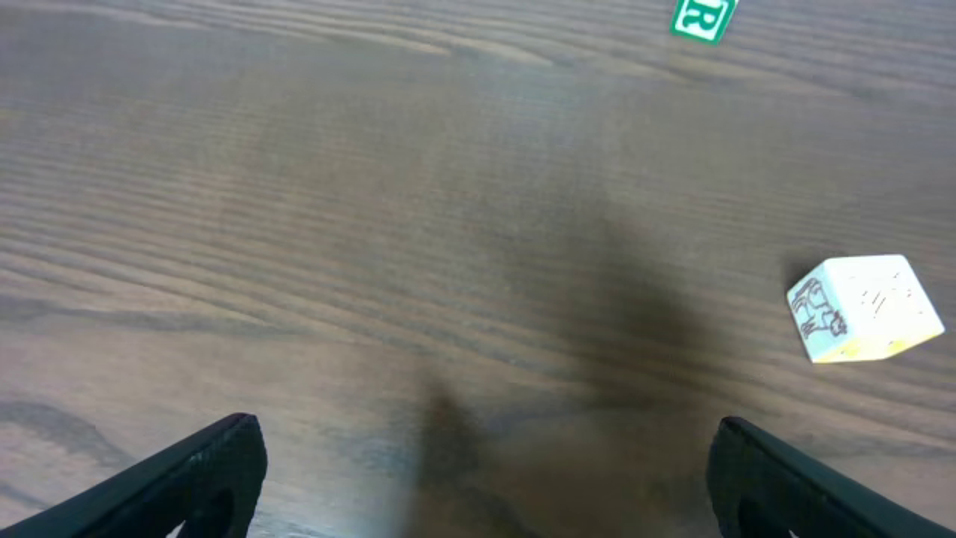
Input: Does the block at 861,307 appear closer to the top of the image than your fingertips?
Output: Yes
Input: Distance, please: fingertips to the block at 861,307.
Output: Approximately 0.153 m
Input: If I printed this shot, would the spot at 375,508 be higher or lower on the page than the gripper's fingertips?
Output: Lower
